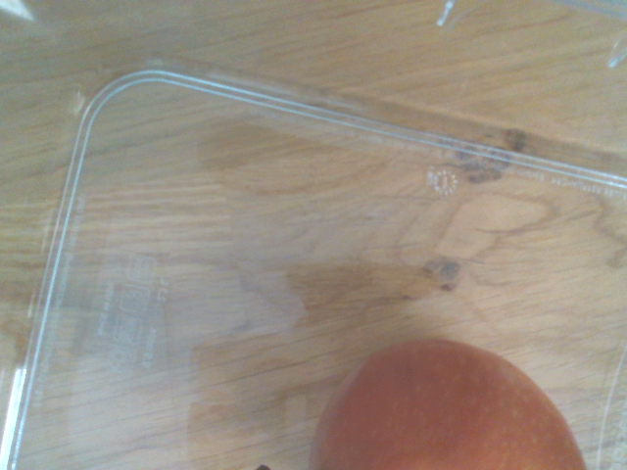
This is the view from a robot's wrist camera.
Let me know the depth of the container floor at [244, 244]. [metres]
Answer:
0.198 metres or so.
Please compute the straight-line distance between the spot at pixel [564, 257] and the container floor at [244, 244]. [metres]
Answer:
Around 0.110 metres.
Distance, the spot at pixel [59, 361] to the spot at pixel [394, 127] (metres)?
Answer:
I'd say 0.134 metres.
